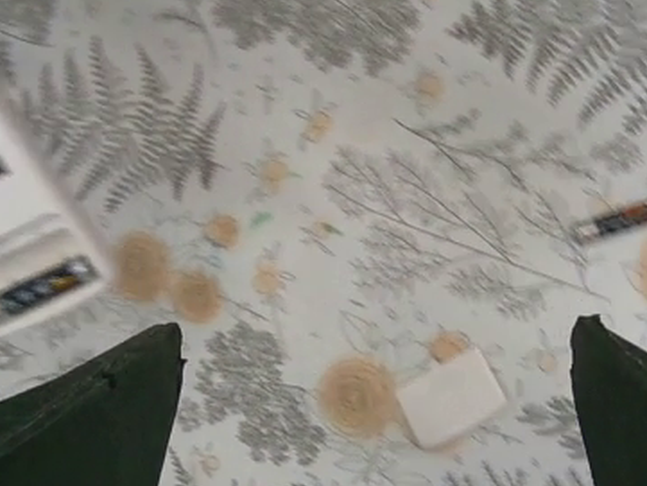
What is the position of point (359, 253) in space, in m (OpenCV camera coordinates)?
(0.019, 0.006, 0.364)

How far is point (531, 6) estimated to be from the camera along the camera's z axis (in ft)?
1.116

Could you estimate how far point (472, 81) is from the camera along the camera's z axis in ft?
1.143

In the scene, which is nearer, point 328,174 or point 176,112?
point 328,174

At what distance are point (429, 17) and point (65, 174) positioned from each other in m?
0.230

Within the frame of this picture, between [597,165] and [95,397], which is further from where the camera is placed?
[597,165]

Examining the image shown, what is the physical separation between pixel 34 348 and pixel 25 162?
0.237m

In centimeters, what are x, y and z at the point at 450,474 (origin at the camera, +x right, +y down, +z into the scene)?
(6.3, 11.4, 34.2)

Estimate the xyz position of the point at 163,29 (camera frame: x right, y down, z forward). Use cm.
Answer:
(-9.0, -12.2, 41.1)

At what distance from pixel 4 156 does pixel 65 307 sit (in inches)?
2.14

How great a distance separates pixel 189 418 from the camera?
39.2 cm

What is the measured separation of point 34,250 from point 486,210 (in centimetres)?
20.4

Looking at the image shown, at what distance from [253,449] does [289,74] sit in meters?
0.201

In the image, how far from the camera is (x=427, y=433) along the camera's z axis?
1.117 feet

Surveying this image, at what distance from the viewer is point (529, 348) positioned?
13.06 inches

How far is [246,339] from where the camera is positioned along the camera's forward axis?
1.257 ft

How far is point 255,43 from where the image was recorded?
391 millimetres

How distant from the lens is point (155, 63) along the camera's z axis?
412 millimetres

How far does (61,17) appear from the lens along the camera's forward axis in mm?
436

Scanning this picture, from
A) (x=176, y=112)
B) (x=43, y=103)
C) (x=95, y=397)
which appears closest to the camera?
(x=95, y=397)

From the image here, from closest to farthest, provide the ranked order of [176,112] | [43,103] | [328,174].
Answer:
[328,174] → [176,112] → [43,103]

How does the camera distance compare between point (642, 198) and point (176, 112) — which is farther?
point (176, 112)

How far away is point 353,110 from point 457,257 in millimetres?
94
